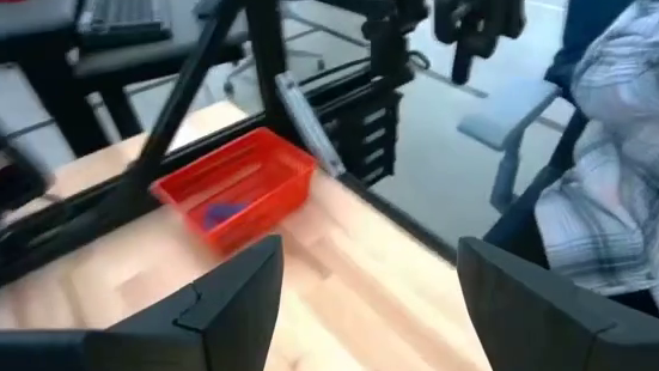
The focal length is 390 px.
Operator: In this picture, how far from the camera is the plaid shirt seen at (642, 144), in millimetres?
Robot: 580 millimetres
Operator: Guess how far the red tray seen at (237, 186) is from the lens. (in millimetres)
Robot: 512 millimetres
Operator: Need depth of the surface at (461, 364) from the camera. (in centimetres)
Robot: 32.7 centimetres
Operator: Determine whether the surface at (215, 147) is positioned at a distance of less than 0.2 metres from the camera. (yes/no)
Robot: no
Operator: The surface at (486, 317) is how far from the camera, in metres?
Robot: 0.090 metres
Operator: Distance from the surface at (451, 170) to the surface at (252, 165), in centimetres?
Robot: 103.2 centimetres
